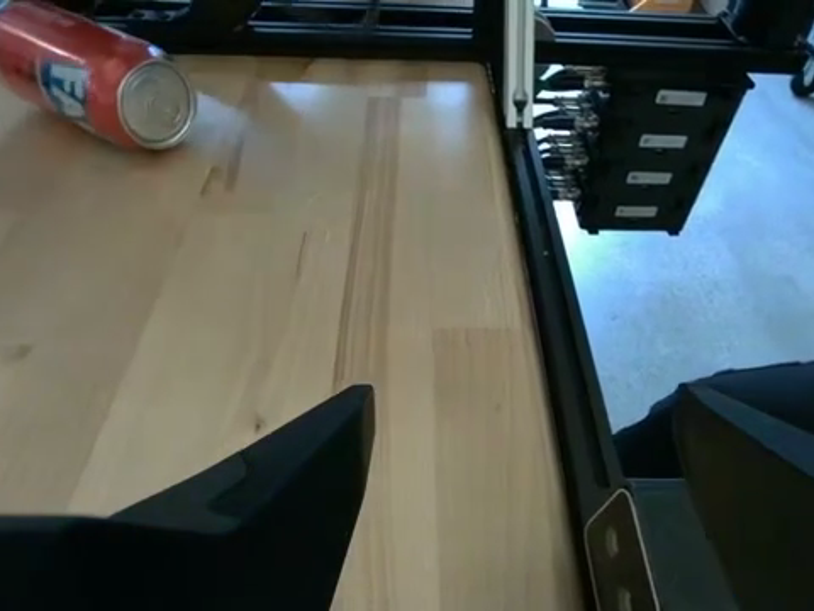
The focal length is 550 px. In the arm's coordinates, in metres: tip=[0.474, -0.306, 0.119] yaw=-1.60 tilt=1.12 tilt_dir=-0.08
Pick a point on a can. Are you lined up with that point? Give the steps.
Can: at (85, 70)
Where the gripper would land if it went straight down: (464, 595)
Error right in the picture ≈ -0.231 m
Error up in the picture ≈ 0.263 m
Picture right, in the arm's axes = (cos(yaw), sin(yaw)) = (cos(-1.60), sin(-1.60)) = (-0.029, -1.000)
Picture up, in the arm's axes = (-sin(yaw), cos(yaw)) = (1.000, -0.029)
Move = error right * picture right + error up * picture up = -0.231 * (-0.029, -1.000) + 0.263 * (1.000, -0.029) = (0.270, 0.223) m
Goal = tip + move = (0.474, -0.306) + (0.270, 0.223) = (0.744, -0.083) m
Distance to move = sqrt(0.270^2 + 0.223^2) = 0.350 m
Lined up (within 0.02 m)? 0.350 >= 0.02, so no
